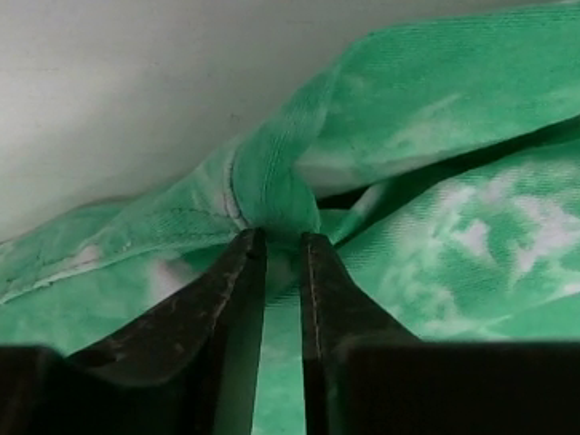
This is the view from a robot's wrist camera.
Which is the closer of the two, the spot at pixel 45,291 or the spot at pixel 550,141? the spot at pixel 550,141
How far into the scene is the spot at pixel 510,306, counting from the camera? Answer in inches. Roughly is fine. Write numbers in words. seven inches
Give the depth of the spot at pixel 147,207 relative to the camera. Answer in inches. Roughly is fine. Write numbers in words. seven inches
What is the depth value of the spot at pixel 416,194? Answer in inches. Roughly is fine. Write numbers in words. seven inches
In this picture, how far from the camera is the spot at pixel 291,274? Answer in inches. Roughly is fine. Write numbers in words. seven inches
